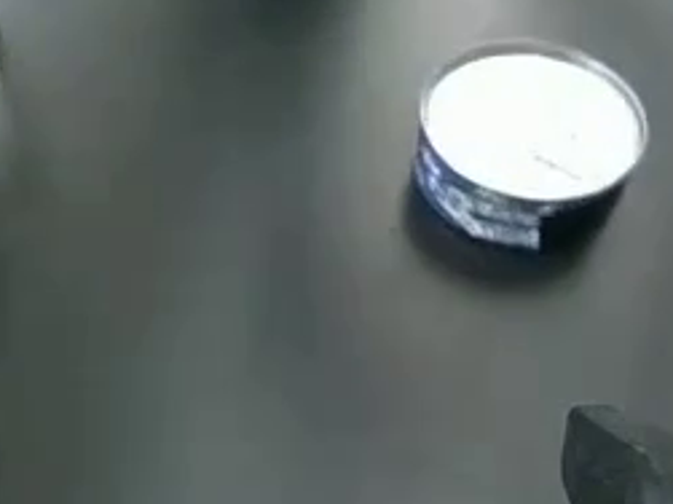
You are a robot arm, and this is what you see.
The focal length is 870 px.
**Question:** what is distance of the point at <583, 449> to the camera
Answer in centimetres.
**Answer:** 10.7

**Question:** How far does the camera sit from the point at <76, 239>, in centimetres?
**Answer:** 35.4

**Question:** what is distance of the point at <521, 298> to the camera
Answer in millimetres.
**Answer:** 349

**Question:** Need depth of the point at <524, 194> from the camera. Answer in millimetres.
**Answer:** 338

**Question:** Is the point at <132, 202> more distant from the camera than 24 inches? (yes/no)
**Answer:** no

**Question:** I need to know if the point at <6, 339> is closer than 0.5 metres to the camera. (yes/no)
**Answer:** yes

